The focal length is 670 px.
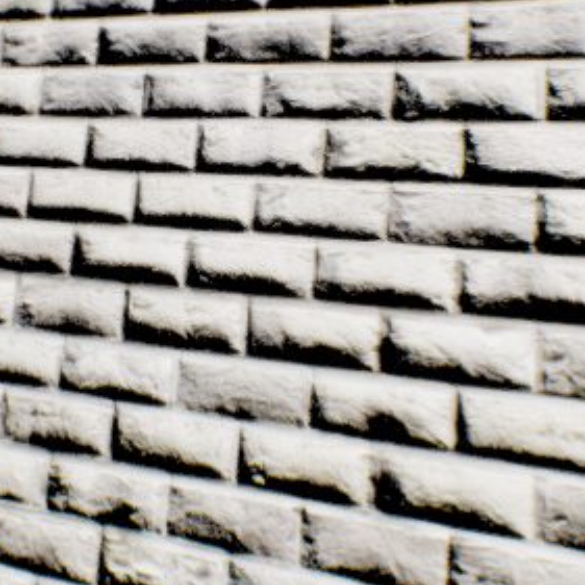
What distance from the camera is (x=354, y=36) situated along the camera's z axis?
4.25 ft

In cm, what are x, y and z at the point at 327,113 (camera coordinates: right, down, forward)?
(7, -36, 130)

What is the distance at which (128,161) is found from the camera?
1.37 metres

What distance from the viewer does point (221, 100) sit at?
134 centimetres

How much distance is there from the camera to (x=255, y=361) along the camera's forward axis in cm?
133

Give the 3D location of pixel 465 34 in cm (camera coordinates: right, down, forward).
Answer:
(32, -50, 127)

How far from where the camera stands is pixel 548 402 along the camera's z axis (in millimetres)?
1260

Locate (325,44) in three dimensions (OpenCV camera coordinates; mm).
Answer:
(65, -503, 1303)

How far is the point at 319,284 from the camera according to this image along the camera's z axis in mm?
1311

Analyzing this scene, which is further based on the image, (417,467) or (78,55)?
(78,55)

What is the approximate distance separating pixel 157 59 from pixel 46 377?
0.72 metres

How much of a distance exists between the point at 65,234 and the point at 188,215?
11.1 inches

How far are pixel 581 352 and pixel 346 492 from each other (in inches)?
18.4

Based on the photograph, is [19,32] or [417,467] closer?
[417,467]

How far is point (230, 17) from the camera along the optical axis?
1.33m

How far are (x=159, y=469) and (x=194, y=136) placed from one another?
0.66 metres

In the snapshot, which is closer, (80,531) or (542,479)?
(542,479)

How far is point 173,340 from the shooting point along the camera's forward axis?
1.36m

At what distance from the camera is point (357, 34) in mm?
1294

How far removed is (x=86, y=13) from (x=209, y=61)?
0.33 metres

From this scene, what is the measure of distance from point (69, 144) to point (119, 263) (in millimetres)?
292
